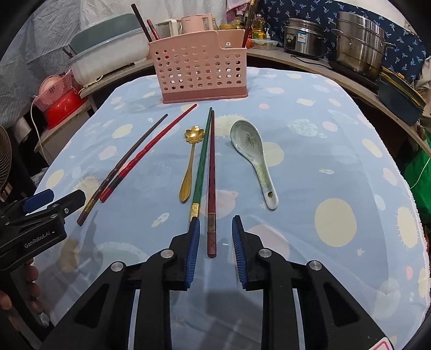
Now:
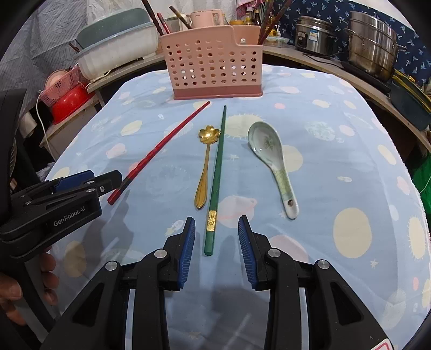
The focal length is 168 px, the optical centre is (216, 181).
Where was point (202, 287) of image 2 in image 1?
hidden
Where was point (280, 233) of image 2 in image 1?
[260, 223]
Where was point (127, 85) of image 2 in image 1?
[119, 90]
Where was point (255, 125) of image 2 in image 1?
[237, 123]
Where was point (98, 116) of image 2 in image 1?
[91, 121]
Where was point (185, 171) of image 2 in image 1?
[171, 168]
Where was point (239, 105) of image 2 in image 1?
[225, 106]
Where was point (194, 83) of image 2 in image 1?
[181, 86]
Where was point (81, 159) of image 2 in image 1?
[75, 161]
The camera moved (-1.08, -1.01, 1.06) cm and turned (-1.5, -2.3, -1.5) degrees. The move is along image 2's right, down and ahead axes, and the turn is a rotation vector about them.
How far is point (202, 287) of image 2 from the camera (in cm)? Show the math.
Match in image 1: hidden, so can't triangulate
Depth ≈ 11.2 cm
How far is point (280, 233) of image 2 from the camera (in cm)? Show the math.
Match in image 1: (260, 223)
Lens distortion: too large to triangulate
Depth ≈ 13.3 cm
